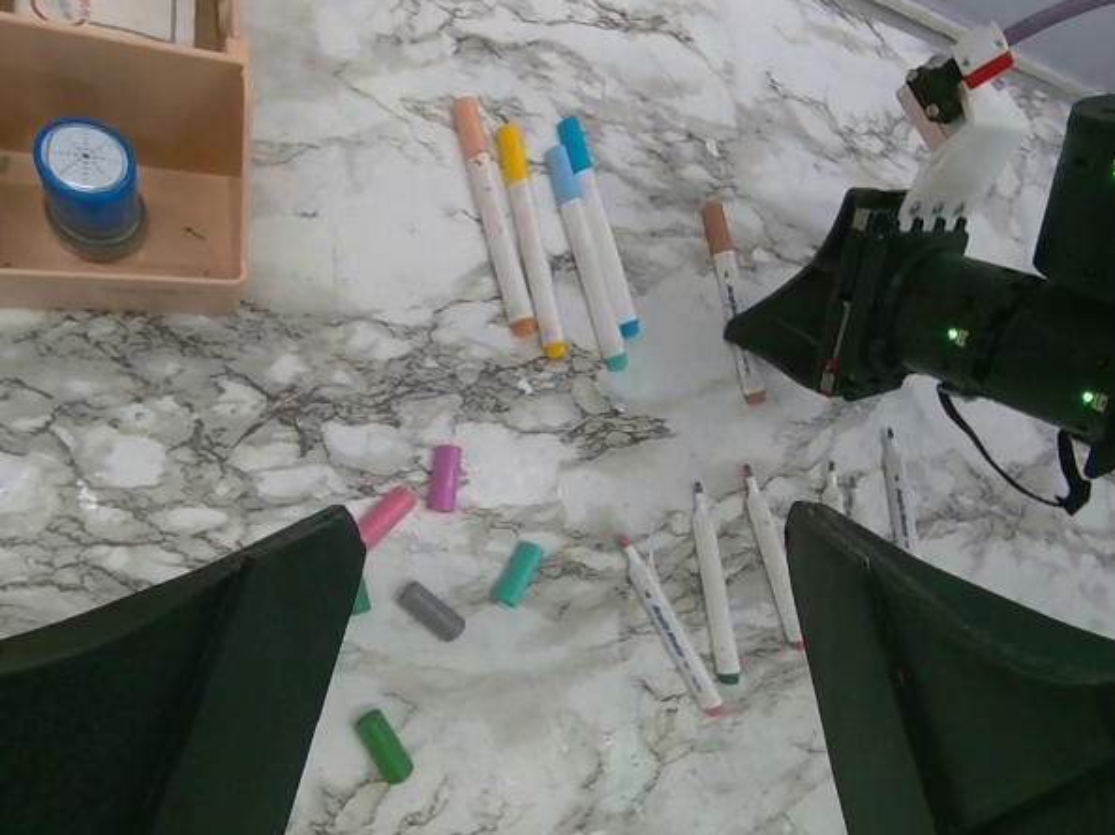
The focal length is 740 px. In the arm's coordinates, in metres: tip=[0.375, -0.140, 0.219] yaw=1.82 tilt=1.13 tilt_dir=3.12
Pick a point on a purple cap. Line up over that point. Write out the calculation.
Purple cap: pixel (443, 483)
Where the gripper would land: (360, 547)
Offset right in the image ≈ 0.034 m
Offset up in the image ≈ 0.029 m
Image right, in the arm's axes = (cos(yaw), sin(yaw)) = (cos(1.82), sin(1.82)) = (-0.247, 0.969)
Image up, in the arm's axes = (-sin(yaw), cos(yaw)) = (-0.969, -0.247)
Move = offset right · image right + offset up · image up = 0.034 · (-0.247, 0.969) + 0.029 · (-0.969, -0.247) = (-0.036, 0.026) m
New position = tip + move = (0.375, -0.140) + (-0.036, 0.026) = (0.339, -0.114) m
Distance to move = √((-0.036)² + 0.026²) = 0.044 m
Lined up already (within 0.02 m)? 0.044 ≥ 0.02, so no
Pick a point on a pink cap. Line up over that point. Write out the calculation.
Pink cap: pixel (473, 141)
Where the gripper would land: (360, 547)
Offset right in the image ≈ 0.042 m
Offset up in the image ≈ 0.200 m
Image right, in the arm's axes = (cos(yaw), sin(yaw)) = (cos(1.82), sin(1.82)) = (-0.247, 0.969)
Image up, in the arm's axes = (-sin(yaw), cos(yaw)) = (-0.969, -0.247)
Move = offset right · image right + offset up · image up = 0.042 · (-0.247, 0.969) + 0.200 · (-0.969, -0.247) = (-0.204, -0.009) m
New position = tip + move = (0.375, -0.140) + (-0.204, -0.009) = (0.171, -0.149) m
Distance to move = √((-0.204)² + (-0.009)²) = 0.204 m
Lined up already (within 0.02 m)? 0.204 ≥ 0.02, so no
